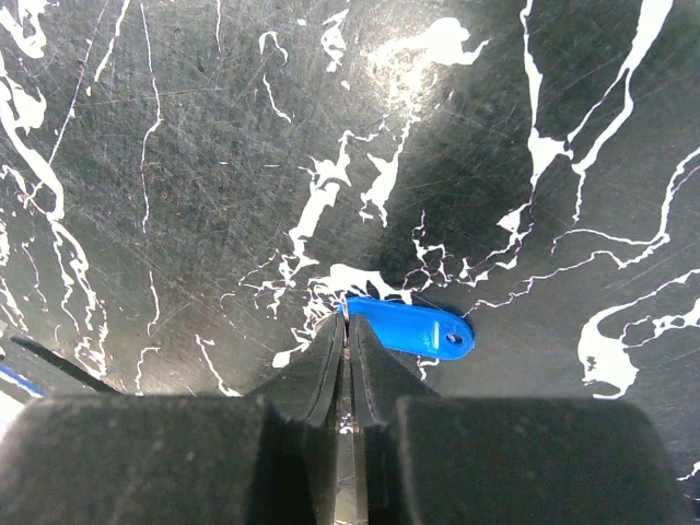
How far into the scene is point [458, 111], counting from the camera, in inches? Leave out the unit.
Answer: 4.0
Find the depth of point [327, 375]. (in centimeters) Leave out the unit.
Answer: 9.3
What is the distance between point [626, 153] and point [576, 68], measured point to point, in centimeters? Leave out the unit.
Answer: 2.2
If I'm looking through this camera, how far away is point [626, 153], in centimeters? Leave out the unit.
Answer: 9.5
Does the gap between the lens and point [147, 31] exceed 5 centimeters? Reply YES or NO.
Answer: YES
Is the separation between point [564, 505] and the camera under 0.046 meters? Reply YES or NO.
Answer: YES
